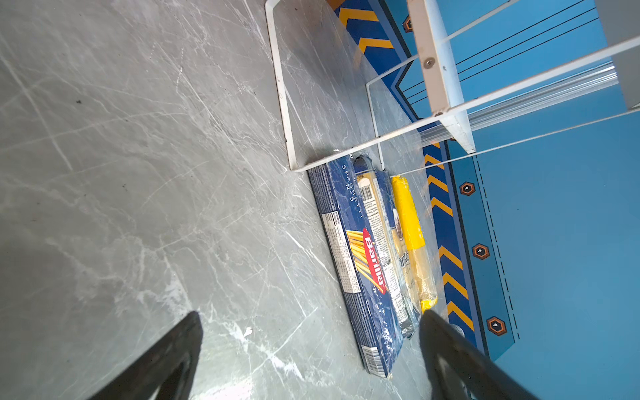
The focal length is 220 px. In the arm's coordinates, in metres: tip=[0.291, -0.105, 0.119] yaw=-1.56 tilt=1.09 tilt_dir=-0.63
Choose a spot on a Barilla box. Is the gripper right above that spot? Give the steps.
Barilla box: at (334, 184)
Where the gripper would land: (194, 307)
Error right in the picture ~ 0.129 m
Error up in the picture ~ 0.117 m
Picture right, in the arm's axes = (cos(yaw), sin(yaw)) = (cos(-1.56), sin(-1.56)) = (0.011, -1.000)
Picture up, in the arm's axes = (-sin(yaw), cos(yaw)) = (1.000, 0.011)
Move = error right * picture right + error up * picture up = 0.129 * (0.011, -1.000) + 0.117 * (1.000, 0.011) = (0.118, -0.128) m
Target = tip + move = (0.291, -0.105) + (0.118, -0.128) = (0.409, -0.233) m
Length of the move = sqrt(0.118**2 + (-0.128)**2) = 0.174 m
Lined up (within 0.02 m)? 0.174 >= 0.02, so no
